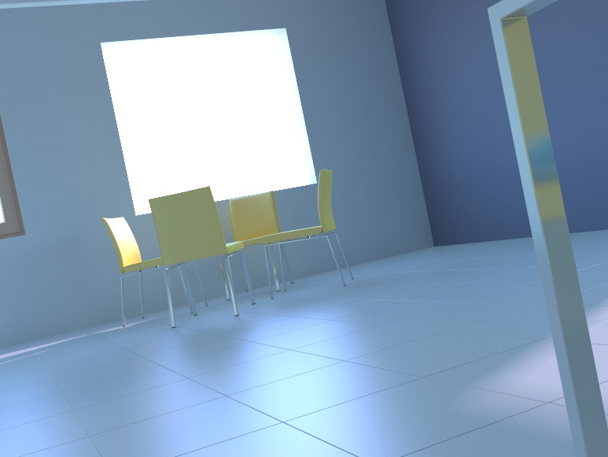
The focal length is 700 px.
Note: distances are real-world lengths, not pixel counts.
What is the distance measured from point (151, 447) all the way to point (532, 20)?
404 cm

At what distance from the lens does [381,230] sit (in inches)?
229

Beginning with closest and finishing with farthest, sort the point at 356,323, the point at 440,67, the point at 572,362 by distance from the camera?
the point at 572,362 → the point at 356,323 → the point at 440,67

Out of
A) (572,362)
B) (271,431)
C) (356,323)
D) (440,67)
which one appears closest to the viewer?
(572,362)

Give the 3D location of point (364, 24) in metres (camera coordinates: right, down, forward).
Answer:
(0.51, -1.71, 5.92)

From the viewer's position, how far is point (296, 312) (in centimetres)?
329

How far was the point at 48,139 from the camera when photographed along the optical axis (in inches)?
189

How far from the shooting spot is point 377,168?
585 cm

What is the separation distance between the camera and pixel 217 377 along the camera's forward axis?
2060mm

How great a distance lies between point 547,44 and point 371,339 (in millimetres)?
3074

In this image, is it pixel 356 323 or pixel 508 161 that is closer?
pixel 356 323

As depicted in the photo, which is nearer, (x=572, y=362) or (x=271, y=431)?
(x=572, y=362)

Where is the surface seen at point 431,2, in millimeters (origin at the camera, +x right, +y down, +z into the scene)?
(986, -1746, 5468)

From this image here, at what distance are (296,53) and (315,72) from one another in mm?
214

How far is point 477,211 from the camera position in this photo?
17.8 ft

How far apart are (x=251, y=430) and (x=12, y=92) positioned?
404 centimetres

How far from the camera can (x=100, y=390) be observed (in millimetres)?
2241

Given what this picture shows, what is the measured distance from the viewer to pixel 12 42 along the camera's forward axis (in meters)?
4.76

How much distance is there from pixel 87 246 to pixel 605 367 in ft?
13.3

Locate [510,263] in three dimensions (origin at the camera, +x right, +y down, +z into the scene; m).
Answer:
(1.04, 0.18, 3.54)

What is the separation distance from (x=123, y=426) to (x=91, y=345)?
2.08 m

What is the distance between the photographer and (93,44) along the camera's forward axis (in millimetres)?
4985

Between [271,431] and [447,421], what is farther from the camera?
[271,431]
